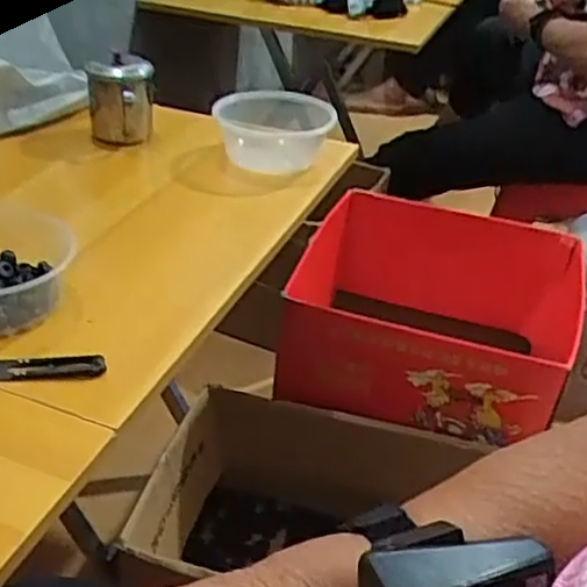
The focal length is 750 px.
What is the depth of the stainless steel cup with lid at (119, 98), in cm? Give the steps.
Edges: (119, 52), (119, 146)
Actual span ≈ 11.2 cm
Span in pixels = 146 - 52 = 94 px
Distance from the camera = focal length × actual span / span in pixels = 750 × 11.2 / 94 = 89.4 cm
